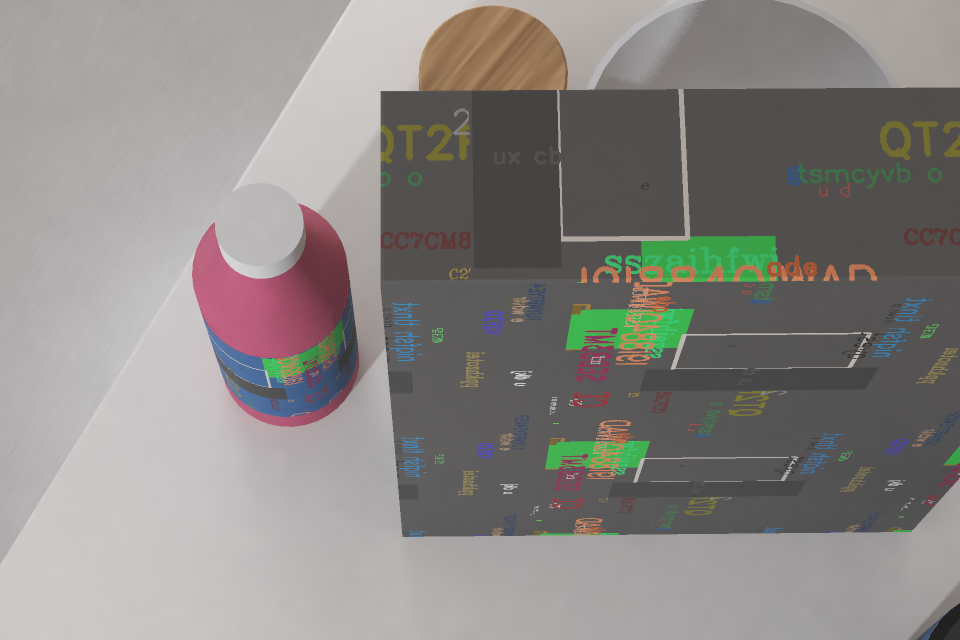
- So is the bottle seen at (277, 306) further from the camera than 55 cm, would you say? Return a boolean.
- true
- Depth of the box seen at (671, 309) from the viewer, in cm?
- 60.8 cm
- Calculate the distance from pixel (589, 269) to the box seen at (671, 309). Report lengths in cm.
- 3.4 cm
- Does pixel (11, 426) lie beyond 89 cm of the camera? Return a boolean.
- true
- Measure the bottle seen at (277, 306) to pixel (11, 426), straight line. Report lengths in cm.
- 105.3 cm
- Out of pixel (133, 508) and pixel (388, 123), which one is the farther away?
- pixel (133, 508)
